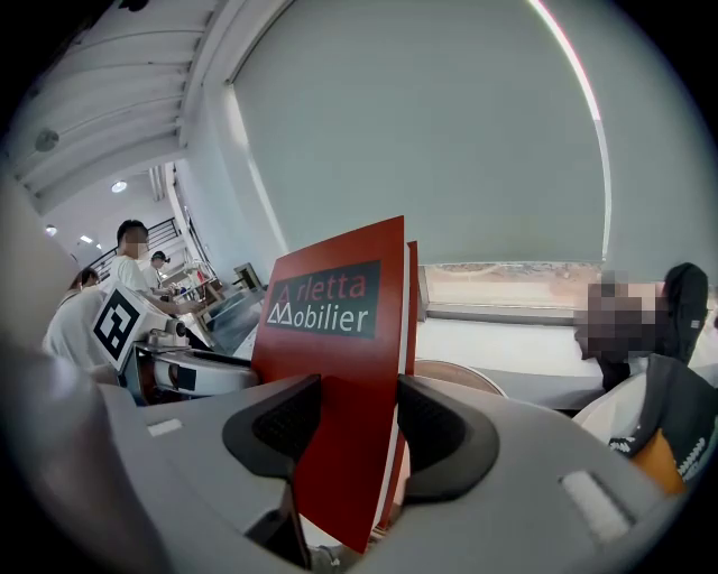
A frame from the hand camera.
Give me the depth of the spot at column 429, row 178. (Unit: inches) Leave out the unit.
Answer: 20.9
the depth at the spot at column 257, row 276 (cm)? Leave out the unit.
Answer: 133.2
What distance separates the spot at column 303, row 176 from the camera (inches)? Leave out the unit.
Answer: 31.9
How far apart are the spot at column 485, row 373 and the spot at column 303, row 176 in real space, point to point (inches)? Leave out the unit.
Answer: 50.4
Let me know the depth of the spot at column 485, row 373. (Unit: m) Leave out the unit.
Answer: 0.538
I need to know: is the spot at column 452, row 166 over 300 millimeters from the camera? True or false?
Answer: True.
